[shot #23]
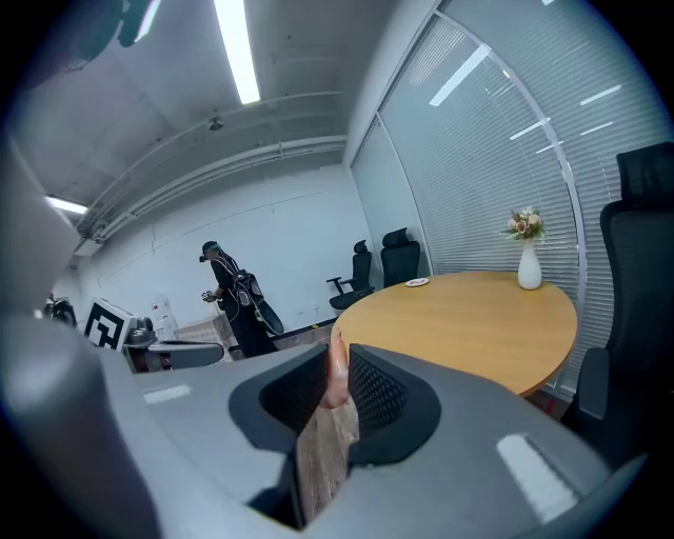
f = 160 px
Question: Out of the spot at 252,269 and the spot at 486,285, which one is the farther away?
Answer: The spot at 252,269

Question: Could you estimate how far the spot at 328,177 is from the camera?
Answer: Roughly 2.45 metres

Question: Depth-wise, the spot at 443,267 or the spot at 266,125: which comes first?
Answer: The spot at 443,267

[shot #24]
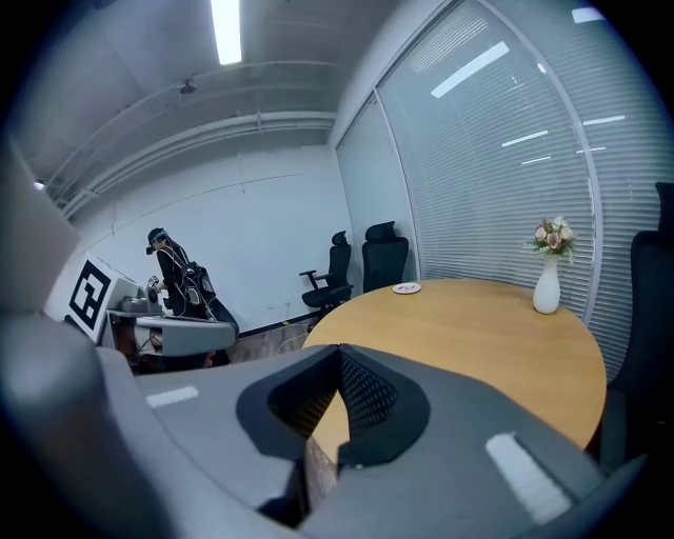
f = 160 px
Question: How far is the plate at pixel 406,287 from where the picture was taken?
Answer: Roughly 0.83 metres

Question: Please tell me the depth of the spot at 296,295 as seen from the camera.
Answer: Roughly 2.19 metres

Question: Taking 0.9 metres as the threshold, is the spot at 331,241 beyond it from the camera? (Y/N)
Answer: Y

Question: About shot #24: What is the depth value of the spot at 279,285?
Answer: Roughly 2.11 metres

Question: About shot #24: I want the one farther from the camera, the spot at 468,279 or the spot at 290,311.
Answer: The spot at 290,311

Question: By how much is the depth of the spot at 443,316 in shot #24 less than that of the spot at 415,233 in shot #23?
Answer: 0.89 metres

